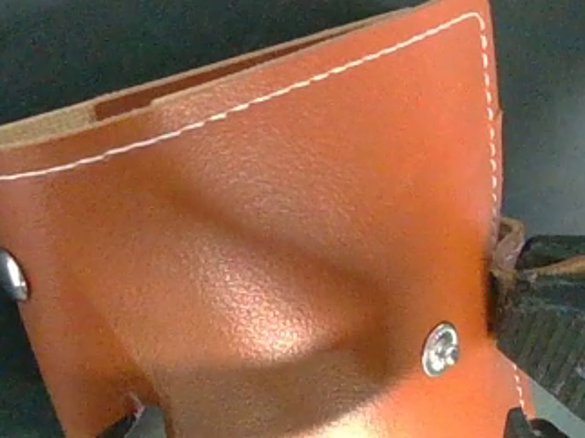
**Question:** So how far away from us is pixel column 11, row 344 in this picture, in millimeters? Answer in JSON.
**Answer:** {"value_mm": 96}

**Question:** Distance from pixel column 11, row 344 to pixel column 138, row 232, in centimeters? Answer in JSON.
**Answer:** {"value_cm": 2.6}

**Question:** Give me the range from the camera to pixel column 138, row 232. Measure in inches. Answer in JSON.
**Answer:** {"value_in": 3.3}

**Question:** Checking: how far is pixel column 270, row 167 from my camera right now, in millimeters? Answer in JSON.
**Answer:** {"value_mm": 90}

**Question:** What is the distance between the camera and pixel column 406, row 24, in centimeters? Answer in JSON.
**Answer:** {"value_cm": 9.7}

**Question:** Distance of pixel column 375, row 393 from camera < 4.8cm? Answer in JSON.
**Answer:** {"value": false}

